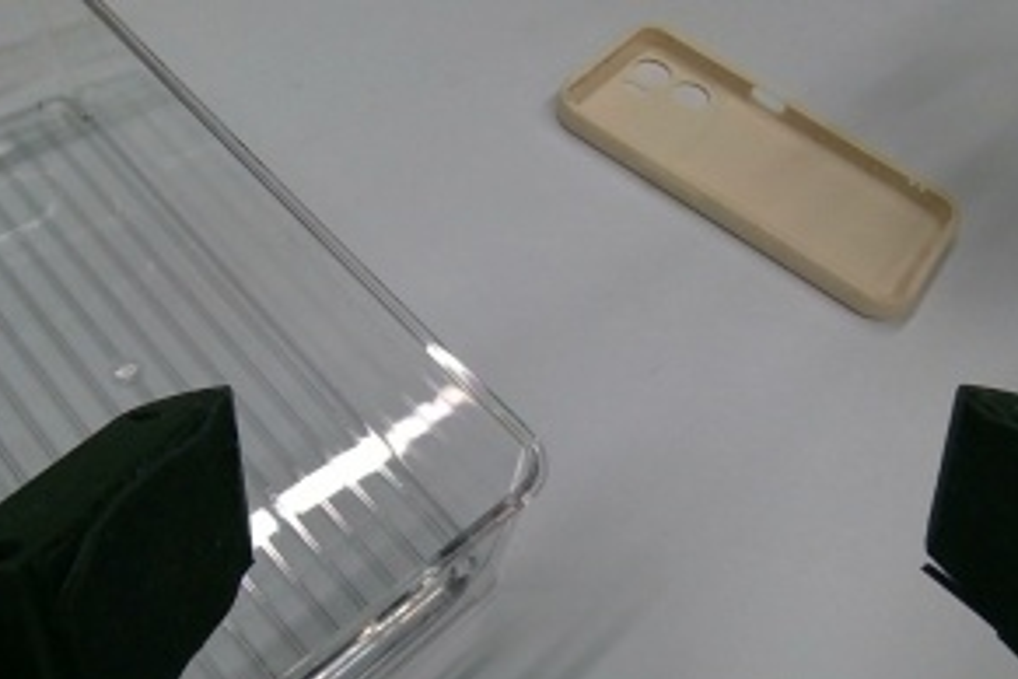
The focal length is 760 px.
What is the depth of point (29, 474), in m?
0.21
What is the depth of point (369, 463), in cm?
23.3
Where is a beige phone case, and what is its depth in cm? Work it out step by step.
Position in the image: (774, 176)
Edge pixels: (593, 68), (932, 272)
Size in pixels = sqrt((932 - 593)**2 + (272 - 68)**2) = 396 px
Real size ~ 17.0 cm
Depth = focal length * real size / size in pixels = 760 * 17.0 / 396 = 32.6 cm
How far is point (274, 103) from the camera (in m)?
0.30
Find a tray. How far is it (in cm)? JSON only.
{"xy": [71, 267], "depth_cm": 25.0}
